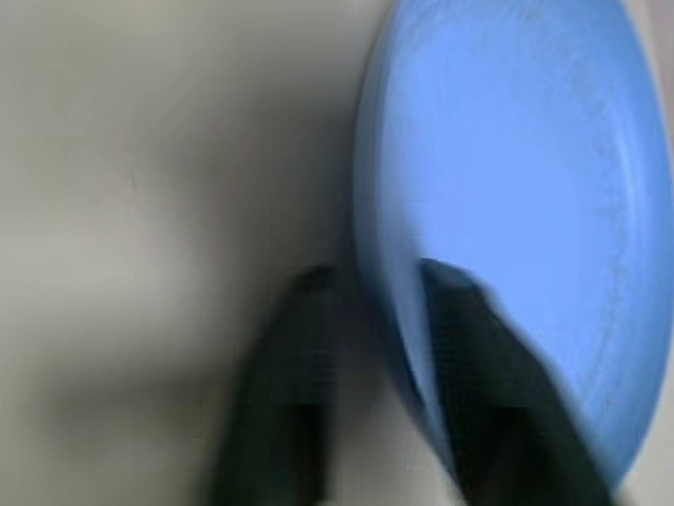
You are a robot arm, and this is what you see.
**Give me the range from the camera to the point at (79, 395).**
75 mm

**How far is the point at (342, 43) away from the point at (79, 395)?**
107 mm

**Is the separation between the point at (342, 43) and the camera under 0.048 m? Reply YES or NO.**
NO

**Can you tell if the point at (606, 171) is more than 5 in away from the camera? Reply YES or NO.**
YES

